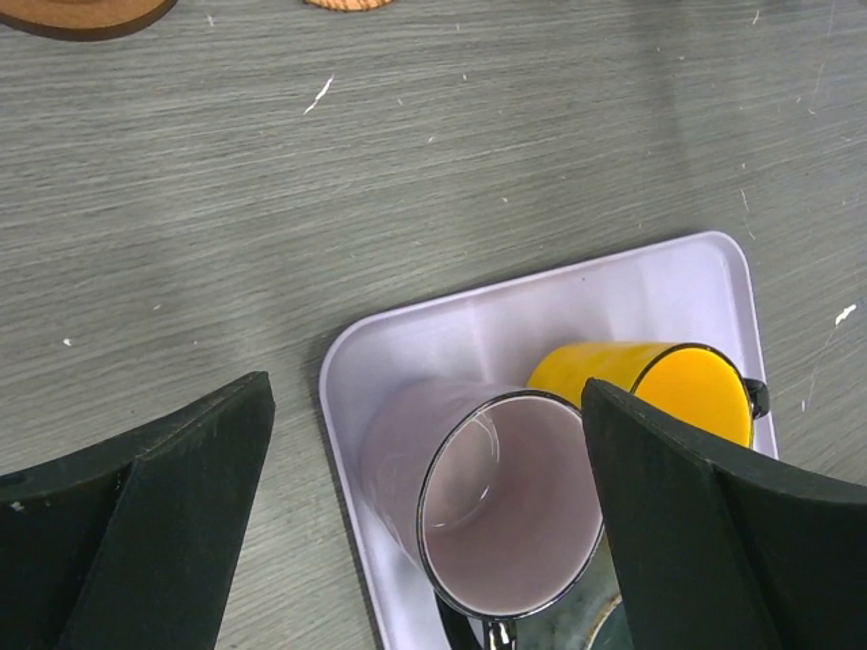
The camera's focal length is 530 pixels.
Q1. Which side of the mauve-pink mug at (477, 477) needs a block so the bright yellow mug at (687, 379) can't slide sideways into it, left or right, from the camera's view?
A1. right

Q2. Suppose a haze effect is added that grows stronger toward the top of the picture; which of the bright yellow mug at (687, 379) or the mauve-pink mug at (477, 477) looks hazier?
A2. the bright yellow mug

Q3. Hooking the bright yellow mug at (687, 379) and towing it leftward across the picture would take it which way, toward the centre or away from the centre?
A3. toward the centre

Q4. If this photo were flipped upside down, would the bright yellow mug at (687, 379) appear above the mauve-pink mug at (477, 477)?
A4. no

